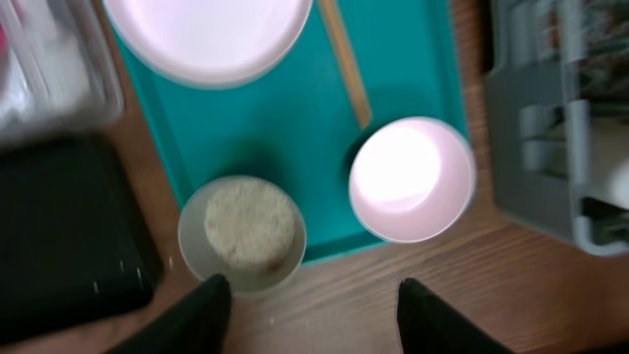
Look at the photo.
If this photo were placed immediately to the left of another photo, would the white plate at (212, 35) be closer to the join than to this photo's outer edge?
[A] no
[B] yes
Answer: A
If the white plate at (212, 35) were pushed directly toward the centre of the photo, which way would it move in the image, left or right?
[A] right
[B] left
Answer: A
